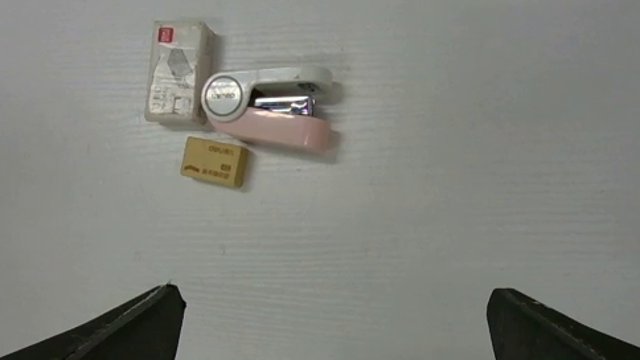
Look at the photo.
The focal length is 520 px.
<question>How far off are the gripper fingertips from the pink-and-white plastic mini stapler?</question>
<answer>The pink-and-white plastic mini stapler sits 0.146 m from the gripper's fingertips.</answer>
<question>How far off are the gripper fingertips from the small yellow block?</question>
<answer>The small yellow block sits 0.154 m from the gripper's fingertips.</answer>
<question>How far off are the gripper fingertips from the white cardboard staple box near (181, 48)?</question>
<answer>The white cardboard staple box sits 0.193 m from the gripper's fingertips.</answer>
